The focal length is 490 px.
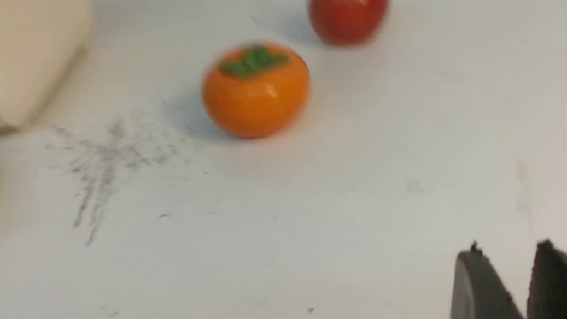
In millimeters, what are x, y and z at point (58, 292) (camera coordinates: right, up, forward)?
(-129, -77, 294)

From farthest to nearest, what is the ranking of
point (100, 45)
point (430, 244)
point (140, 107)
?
point (100, 45), point (140, 107), point (430, 244)

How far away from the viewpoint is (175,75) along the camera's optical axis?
48.3 centimetres

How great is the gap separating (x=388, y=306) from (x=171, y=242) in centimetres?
13.9

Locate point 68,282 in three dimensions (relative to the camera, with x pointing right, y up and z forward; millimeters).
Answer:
(-125, -72, 299)

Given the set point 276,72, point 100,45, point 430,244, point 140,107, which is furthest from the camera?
point 100,45

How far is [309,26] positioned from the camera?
52.0 cm

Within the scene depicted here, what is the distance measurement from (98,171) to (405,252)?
0.778 ft

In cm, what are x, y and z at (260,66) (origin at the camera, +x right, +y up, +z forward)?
(-1.6, 6.5, 35.0)

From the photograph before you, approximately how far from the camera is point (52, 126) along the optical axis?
44.4 centimetres

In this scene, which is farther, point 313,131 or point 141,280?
point 313,131

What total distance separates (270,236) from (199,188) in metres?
0.07

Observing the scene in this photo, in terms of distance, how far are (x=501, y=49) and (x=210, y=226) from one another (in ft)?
0.96

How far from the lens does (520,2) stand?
1.598ft

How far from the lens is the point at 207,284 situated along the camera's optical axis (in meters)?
0.28

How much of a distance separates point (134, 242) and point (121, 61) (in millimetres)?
269

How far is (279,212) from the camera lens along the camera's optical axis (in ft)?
1.03

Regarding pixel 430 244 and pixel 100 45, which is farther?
pixel 100 45

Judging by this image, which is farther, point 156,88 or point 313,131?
point 156,88

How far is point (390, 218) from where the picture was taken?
29.3cm

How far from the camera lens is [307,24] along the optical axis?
0.53 meters

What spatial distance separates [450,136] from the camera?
343 mm

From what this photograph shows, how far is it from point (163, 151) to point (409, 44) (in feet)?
0.79
